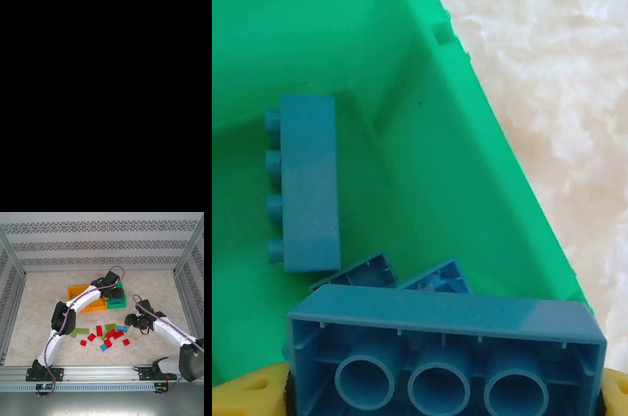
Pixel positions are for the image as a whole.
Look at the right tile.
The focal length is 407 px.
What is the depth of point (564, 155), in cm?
22.2
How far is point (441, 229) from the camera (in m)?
0.170
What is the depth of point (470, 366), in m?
0.087
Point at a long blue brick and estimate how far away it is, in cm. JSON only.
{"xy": [305, 183], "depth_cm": 14.5}
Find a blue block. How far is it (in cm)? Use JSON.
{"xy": [442, 348], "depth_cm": 8.6}
